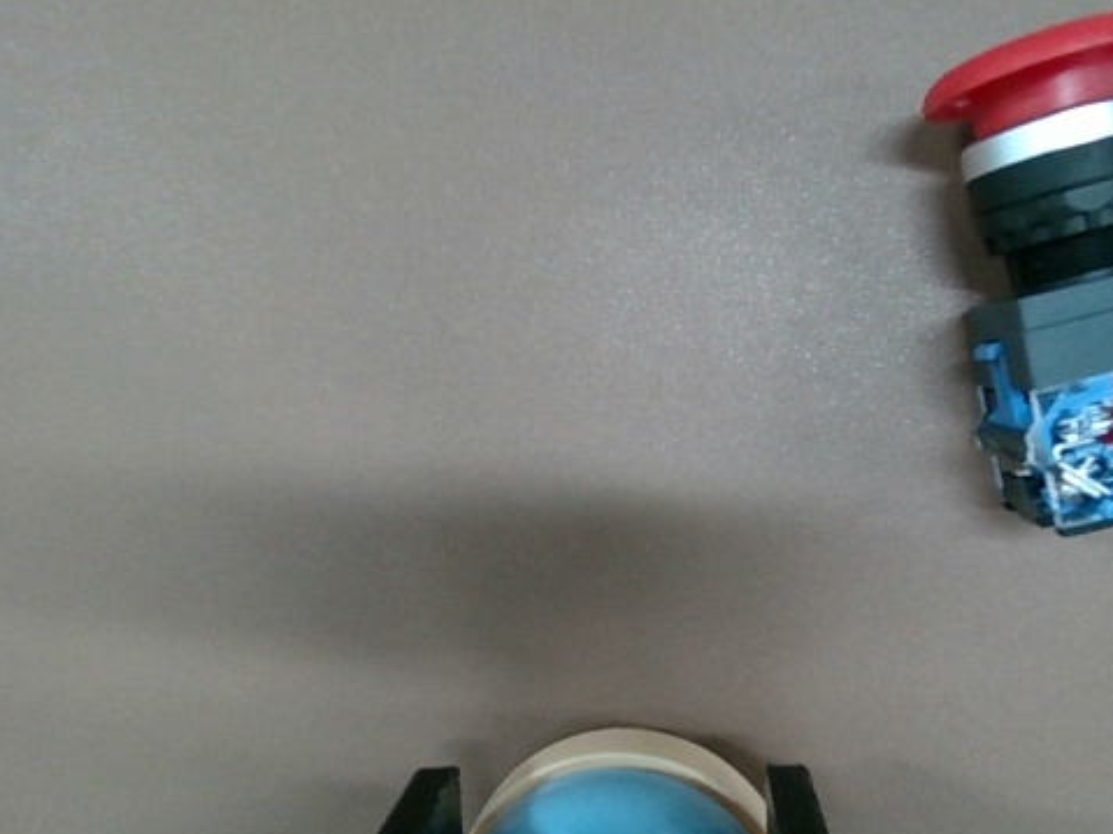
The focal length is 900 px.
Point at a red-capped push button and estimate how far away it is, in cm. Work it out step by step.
Location: (1065, 66)
Edge pixels: (1037, 33), (1061, 111)
Span in the image = sqrt((1061 - 1037)^2 + (111 - 33)^2) = 82 px
Physical span: about 1.2 cm
Depth = focal length * physical span / span in the image = 900 * 1.2 / 82 = 13.2 cm
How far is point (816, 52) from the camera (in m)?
0.164
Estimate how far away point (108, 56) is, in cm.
16.8
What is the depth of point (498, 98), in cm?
16.7
